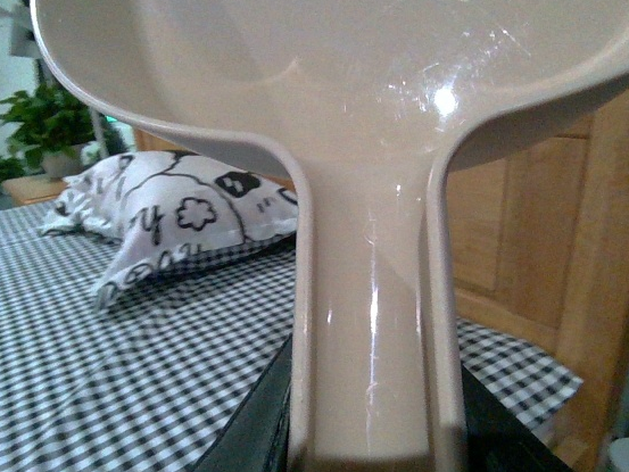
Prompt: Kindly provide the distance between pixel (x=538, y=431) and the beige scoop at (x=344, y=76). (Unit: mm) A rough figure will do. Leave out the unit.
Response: 457

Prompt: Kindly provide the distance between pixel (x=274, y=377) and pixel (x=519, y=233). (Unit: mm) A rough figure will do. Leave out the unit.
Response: 559

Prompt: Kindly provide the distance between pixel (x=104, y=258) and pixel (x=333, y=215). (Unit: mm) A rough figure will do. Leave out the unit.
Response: 928

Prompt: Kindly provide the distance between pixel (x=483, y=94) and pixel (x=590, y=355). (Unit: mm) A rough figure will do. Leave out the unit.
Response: 489

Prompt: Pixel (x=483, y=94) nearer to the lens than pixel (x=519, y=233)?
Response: yep

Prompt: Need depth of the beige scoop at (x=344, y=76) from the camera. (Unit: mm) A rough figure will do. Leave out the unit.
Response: 174

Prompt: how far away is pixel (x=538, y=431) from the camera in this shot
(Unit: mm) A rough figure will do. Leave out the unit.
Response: 467

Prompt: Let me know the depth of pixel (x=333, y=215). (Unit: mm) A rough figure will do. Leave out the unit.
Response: 102

